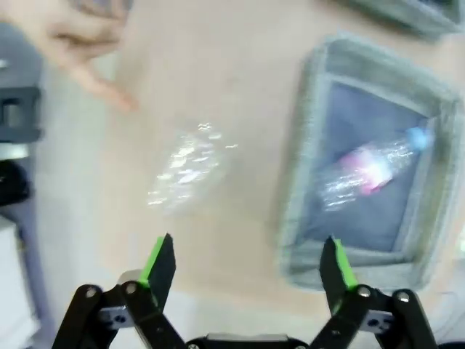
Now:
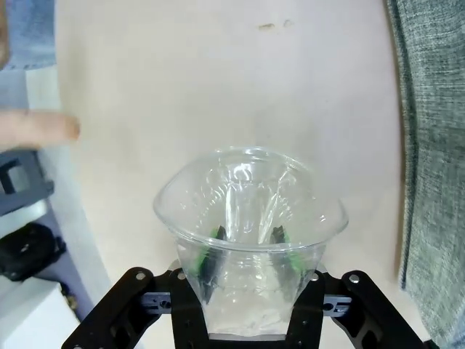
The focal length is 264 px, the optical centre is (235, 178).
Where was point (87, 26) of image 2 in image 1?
[146, 41]
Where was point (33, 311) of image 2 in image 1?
out of view
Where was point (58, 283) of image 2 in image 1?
[14, 224]
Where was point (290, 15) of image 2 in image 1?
[247, 75]
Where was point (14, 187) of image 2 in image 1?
[9, 122]
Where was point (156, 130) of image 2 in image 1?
[163, 110]
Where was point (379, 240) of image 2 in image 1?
[262, 208]
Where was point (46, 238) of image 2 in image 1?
[18, 178]
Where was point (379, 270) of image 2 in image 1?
[260, 229]
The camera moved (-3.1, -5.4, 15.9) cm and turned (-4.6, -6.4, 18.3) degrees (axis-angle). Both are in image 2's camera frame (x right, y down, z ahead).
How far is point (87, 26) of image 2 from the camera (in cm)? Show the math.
In image 1: (146, 41)
Lens distortion: too large to triangulate
Depth ~ 15.6 cm
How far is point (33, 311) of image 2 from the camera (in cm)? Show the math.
In image 1: out of view, so can't triangulate
Depth ~ 109.3 cm
